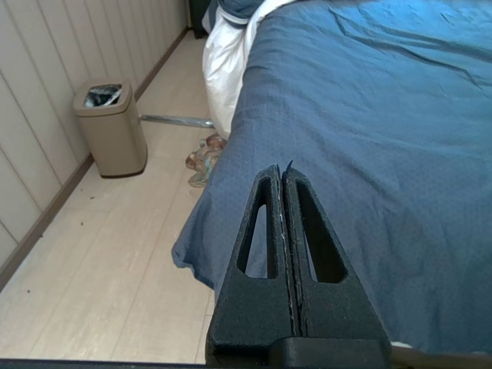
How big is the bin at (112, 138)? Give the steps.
True size: about 37.3 cm
Edge pixels: (98, 80), (122, 176)
Apparent size = sqrt((122 - 98)^2 + (176 - 80)^2) = 99 px
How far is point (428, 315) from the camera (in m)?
0.440
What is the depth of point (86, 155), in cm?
135.9
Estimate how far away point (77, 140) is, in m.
1.289
